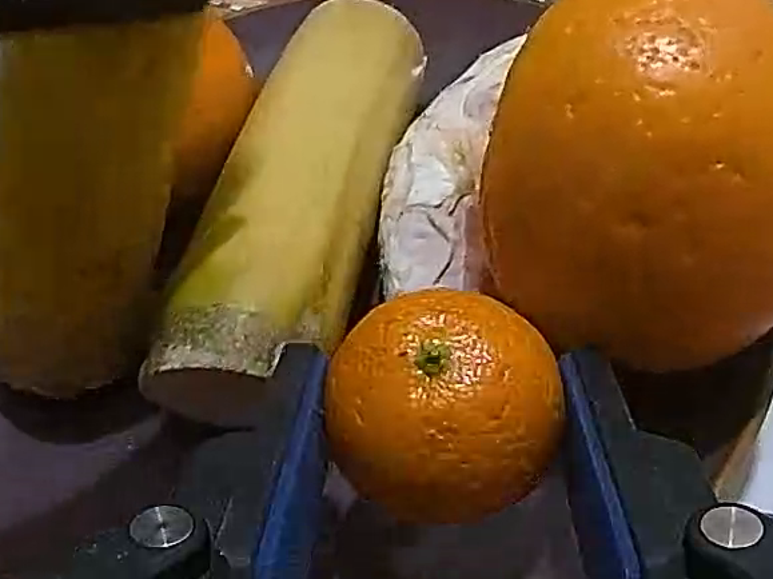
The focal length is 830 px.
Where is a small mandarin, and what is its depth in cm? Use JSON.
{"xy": [443, 406], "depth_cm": 9.9}
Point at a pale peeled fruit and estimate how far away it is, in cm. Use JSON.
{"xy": [441, 183], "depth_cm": 16.2}
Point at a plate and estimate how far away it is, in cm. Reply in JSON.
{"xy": [34, 490], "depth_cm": 13.8}
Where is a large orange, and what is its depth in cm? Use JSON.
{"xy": [654, 170], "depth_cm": 10.7}
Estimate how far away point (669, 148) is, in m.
0.107
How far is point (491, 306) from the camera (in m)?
0.112
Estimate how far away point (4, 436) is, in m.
0.147
